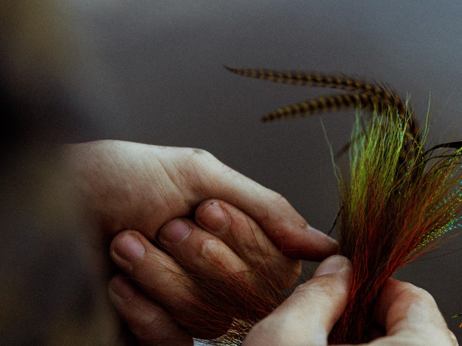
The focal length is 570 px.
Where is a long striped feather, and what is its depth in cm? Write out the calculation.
Location: (334, 82)
Opposite edges: (224, 66), (418, 119)
Apparent size = sqrt((418 - 224)^2 + (119 - 66)^2) = 201 px
Actual size ≈ 8.3 cm
Depth = focal length * actual size / apparent size = 570 * 8.3 / 201 = 23.5 cm
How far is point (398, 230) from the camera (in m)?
0.215
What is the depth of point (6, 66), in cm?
10.2
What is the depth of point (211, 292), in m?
0.259
